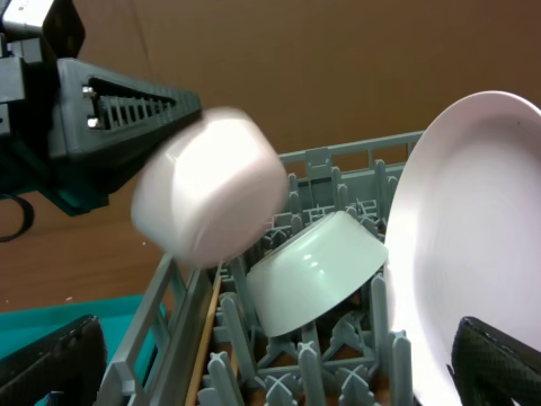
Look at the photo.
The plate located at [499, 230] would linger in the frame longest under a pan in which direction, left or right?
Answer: right
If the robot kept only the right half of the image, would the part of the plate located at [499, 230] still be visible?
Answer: yes
